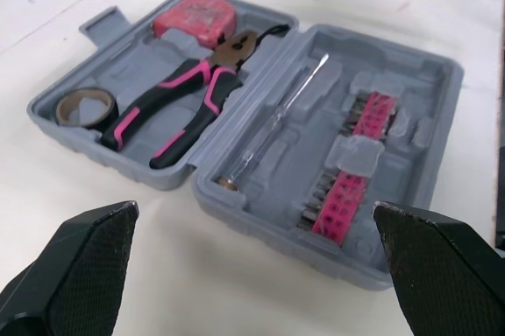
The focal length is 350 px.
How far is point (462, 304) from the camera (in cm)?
6.5
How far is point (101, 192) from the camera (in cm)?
21.0
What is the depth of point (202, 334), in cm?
16.4
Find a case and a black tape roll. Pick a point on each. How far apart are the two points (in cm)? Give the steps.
Case: pixel (131, 60), depth: about 27.5 cm
Black tape roll: pixel (69, 103), depth: about 24.8 cm
Difference across the image: about 5.5 cm
Depth difference = 27.5 - 24.8 = 2.7 cm
Straight-line distance = sqrt(difference across the image^2 + depth difference^2) = sqrt(5.5^2 + 2.7^2) = 6.1 cm
